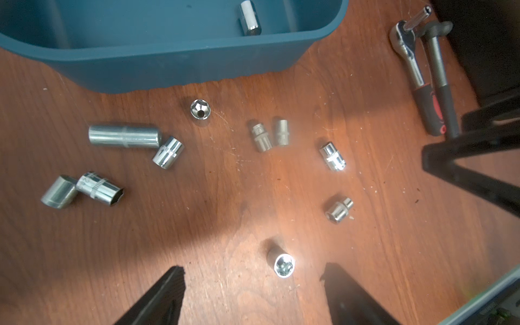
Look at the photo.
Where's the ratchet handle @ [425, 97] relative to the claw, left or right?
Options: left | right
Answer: right
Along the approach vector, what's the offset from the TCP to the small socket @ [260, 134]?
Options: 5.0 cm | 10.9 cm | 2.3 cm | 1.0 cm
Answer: 10.9 cm
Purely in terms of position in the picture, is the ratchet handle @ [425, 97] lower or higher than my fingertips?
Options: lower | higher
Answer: higher
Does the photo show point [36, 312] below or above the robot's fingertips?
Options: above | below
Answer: below
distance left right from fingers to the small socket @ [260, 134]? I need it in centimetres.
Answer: Right: 0.4 cm
